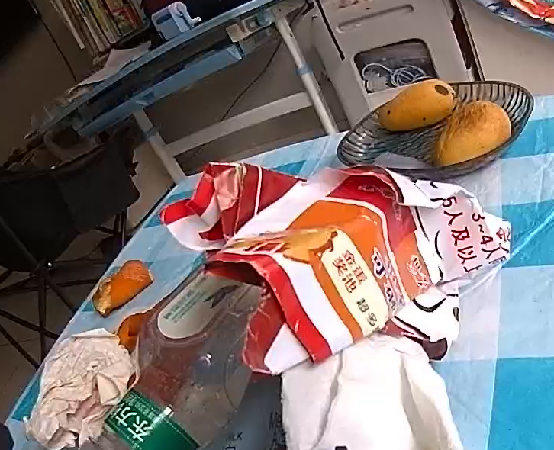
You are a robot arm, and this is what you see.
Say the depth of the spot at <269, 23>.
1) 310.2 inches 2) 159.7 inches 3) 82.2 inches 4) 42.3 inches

4

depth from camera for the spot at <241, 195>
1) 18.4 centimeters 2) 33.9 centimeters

1

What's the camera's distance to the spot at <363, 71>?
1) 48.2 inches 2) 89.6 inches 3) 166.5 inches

1

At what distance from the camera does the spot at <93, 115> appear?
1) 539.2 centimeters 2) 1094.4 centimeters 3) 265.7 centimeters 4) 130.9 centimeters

4

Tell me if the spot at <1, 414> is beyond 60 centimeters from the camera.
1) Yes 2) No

1

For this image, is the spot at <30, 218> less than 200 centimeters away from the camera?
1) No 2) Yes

2

